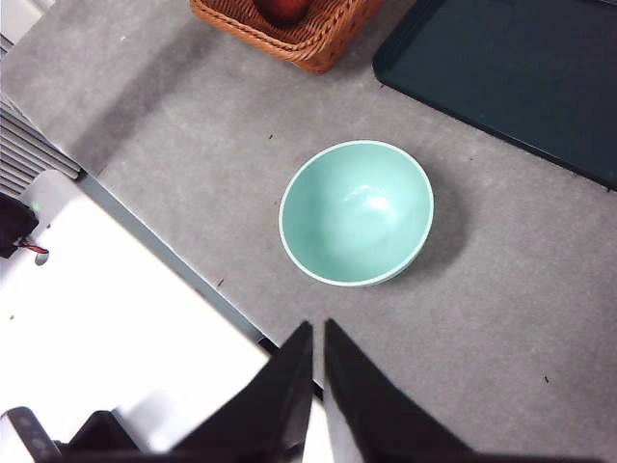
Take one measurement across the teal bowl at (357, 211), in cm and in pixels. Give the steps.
Actual span ≈ 12.2 cm
Edge pixels: (280, 213), (432, 213)
Span in the image = 432 - 280 = 152 px
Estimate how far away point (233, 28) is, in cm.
43.2
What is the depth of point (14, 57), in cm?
64.9
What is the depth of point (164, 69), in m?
0.534
